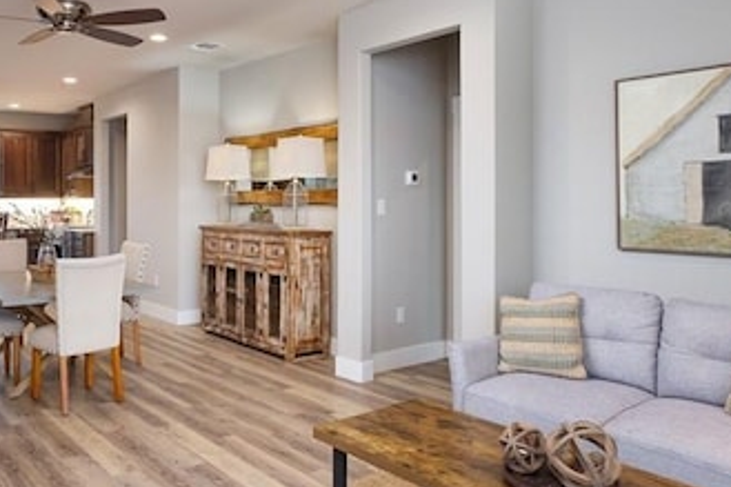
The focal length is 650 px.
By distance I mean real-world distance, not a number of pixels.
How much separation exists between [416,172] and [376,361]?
147 cm

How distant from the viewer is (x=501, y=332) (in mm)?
3481

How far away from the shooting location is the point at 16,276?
456 cm

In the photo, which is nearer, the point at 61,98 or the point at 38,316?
the point at 38,316

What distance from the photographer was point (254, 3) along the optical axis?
4.31m

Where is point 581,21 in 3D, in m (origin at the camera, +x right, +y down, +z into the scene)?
(1.19, -1.27, 3.83)

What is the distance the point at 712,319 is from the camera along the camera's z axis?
3.12 metres

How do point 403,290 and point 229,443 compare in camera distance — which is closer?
point 229,443

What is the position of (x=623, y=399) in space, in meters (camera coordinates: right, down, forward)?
(1.08, 0.66, 3.07)

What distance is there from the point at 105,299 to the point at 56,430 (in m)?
0.78

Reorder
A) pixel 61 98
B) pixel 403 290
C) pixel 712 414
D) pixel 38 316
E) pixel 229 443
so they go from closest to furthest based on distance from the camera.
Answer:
pixel 712 414
pixel 229 443
pixel 38 316
pixel 403 290
pixel 61 98

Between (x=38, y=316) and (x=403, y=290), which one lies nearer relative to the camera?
(x=38, y=316)

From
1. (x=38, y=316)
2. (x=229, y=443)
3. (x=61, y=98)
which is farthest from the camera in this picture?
(x=61, y=98)

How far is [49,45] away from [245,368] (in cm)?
323

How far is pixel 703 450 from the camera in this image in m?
2.54

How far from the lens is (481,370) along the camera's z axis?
331cm

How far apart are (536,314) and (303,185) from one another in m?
2.80

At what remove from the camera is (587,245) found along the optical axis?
391 centimetres

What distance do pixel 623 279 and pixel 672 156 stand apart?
693 mm

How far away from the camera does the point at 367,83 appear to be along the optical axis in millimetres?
4588

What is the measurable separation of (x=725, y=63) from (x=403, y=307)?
268 centimetres

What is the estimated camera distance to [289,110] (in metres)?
5.86

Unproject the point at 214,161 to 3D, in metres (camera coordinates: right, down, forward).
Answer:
(-1.44, -0.78, 5.90)
